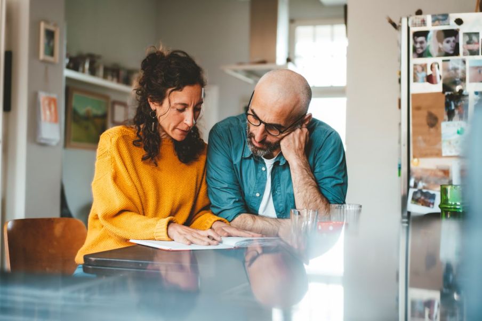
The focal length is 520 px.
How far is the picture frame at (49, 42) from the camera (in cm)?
386.1
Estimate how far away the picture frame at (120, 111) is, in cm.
620.3
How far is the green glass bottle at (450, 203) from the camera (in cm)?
157.8
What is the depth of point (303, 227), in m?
1.174
